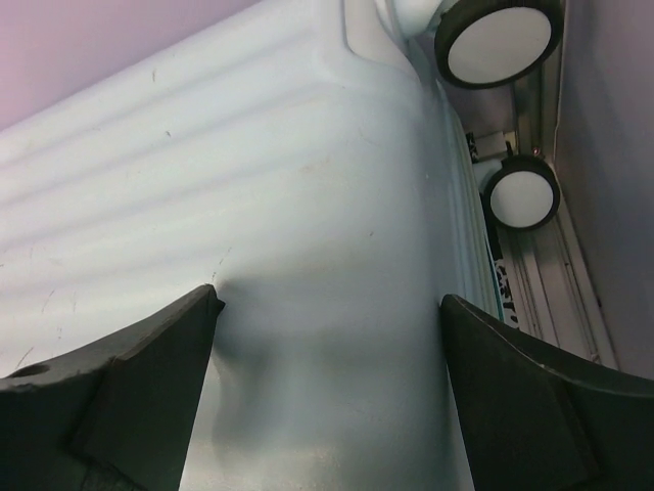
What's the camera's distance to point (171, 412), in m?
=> About 0.103 m.
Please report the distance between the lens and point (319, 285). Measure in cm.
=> The camera is 13.1 cm from point (319, 285).
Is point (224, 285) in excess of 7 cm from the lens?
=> yes
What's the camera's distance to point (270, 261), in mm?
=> Approximately 141 mm.
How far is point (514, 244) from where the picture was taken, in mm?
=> Point (514, 244) sits about 345 mm away.
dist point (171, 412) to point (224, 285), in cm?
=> About 5.3 cm apart.
